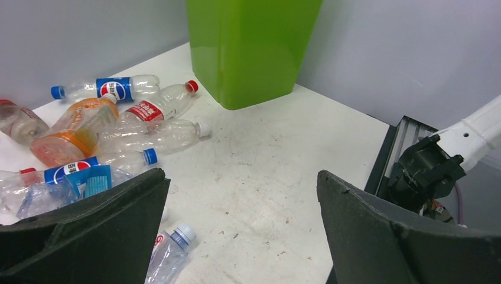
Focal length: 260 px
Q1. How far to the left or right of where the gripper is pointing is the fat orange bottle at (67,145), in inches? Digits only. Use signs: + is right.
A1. -12.0

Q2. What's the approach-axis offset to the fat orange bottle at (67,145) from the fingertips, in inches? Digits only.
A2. 7.3

